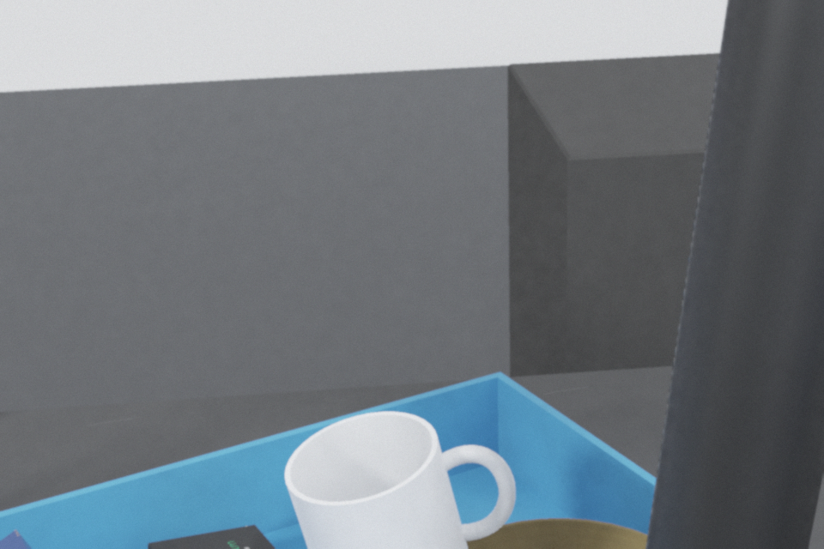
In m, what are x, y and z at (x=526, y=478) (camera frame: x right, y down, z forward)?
(0.086, 0.153, 1.071)

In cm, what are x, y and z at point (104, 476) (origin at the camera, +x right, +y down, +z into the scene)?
(-23.8, 15.7, 110.9)

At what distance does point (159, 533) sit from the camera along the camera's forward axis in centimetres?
97.5

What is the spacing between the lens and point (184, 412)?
3.955 feet

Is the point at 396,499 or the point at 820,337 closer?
the point at 820,337

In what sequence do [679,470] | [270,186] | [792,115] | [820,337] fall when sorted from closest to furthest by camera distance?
[792,115] → [820,337] → [679,470] → [270,186]

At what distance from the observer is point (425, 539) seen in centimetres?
80.4

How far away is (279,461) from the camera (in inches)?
39.55

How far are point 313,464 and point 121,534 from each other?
0.603 feet

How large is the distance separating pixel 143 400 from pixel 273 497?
1781mm

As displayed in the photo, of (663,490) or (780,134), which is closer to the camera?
(780,134)

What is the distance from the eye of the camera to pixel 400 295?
3.184 m

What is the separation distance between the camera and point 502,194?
12.502ft

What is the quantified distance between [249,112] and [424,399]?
3702 mm

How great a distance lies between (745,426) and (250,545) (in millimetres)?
575

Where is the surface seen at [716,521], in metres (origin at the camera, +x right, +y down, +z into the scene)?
(0.095, 0.077, 0.448)

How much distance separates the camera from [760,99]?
15.83 inches

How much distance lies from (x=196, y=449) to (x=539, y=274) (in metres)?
0.894

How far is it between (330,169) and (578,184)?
2.409m

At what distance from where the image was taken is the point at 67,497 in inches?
36.76

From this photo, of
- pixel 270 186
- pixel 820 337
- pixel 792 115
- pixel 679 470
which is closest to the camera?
pixel 792 115

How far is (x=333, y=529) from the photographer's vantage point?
2.605 ft

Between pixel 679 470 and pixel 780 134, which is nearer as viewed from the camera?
pixel 780 134
